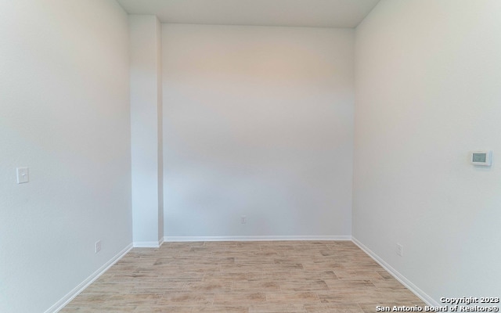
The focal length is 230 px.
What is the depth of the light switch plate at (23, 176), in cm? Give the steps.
Endpoints: (22, 167), (22, 183)
Actual size: about 11.7 cm
Apparent size = 183 - 167 = 16 px
Distance from the camera = focal length * actual size / apparent size = 230 * 11.7 / 16 = 168.2 cm
